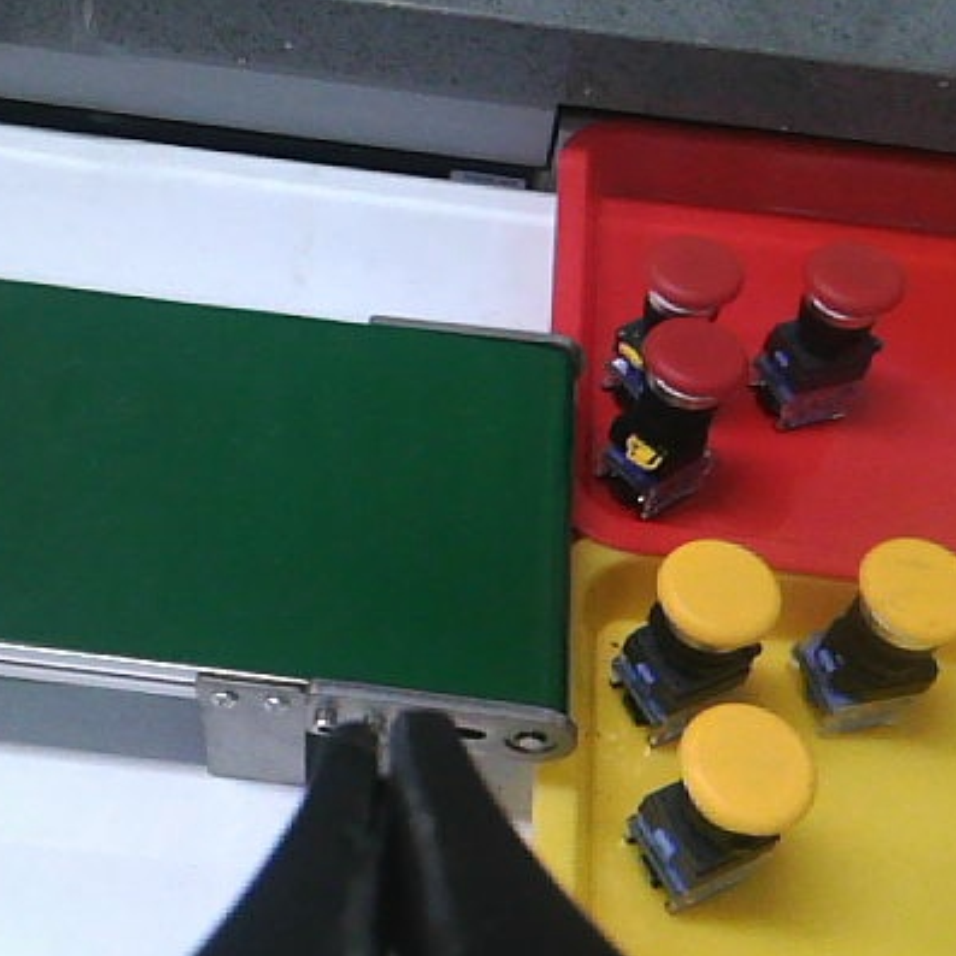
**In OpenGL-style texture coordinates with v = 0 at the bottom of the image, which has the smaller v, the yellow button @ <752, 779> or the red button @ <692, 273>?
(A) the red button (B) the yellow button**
B

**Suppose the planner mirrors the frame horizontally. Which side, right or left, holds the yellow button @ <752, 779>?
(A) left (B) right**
A

